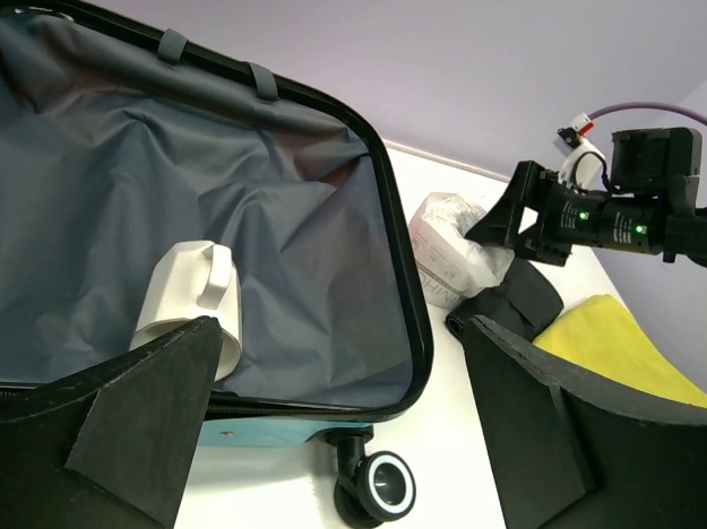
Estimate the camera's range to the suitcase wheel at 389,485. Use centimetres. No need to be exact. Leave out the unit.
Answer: 37
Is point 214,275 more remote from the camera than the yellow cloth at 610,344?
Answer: No
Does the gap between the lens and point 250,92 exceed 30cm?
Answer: Yes
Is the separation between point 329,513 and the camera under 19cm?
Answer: No
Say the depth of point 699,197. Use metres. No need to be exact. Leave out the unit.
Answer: 0.80
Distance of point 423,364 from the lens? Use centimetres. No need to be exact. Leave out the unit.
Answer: 37
